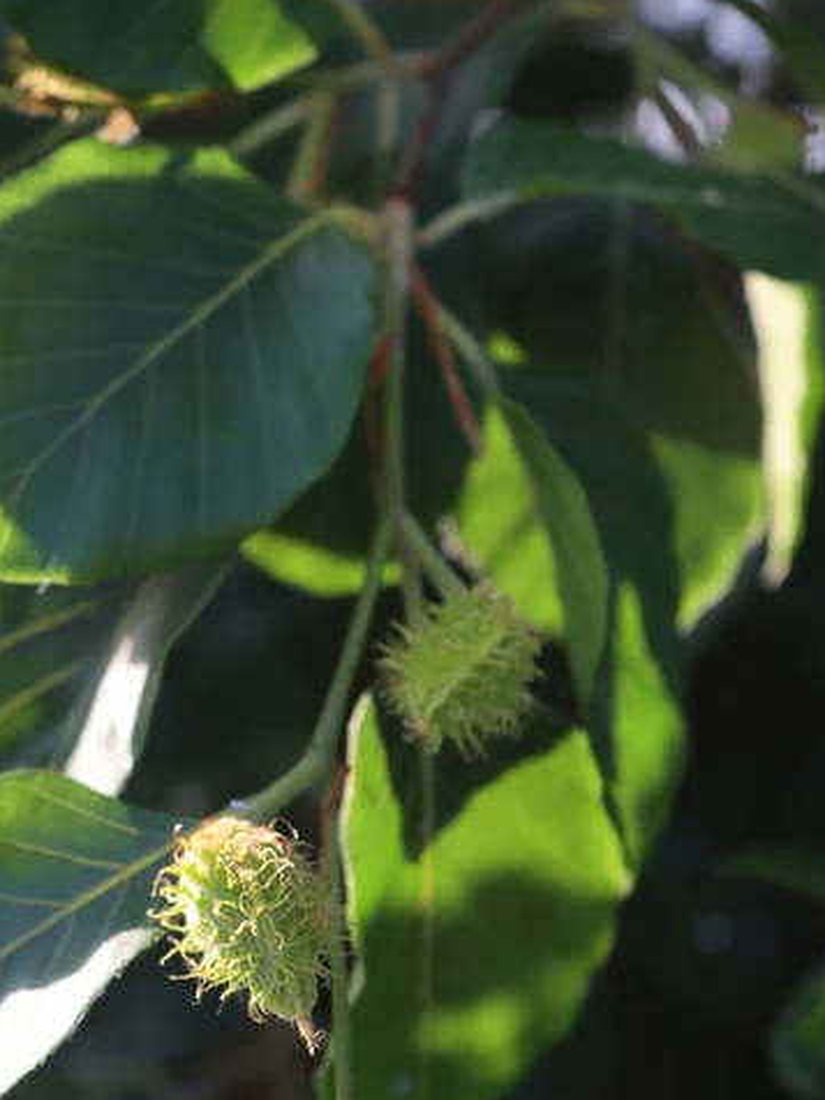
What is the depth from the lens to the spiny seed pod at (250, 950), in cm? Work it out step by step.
Opposite edges: (178, 829), (312, 1054)
Physical span across the line of sight ≈ 2.7 cm
Span in pixels = √((312 - 178)² + (1054 - 829)²) = 262 px
Focal length ≈ 2960 px
Distance from the camera = focal length · physical span / span in pixels = 2960 · 2.7 / 262 = 30.5 cm
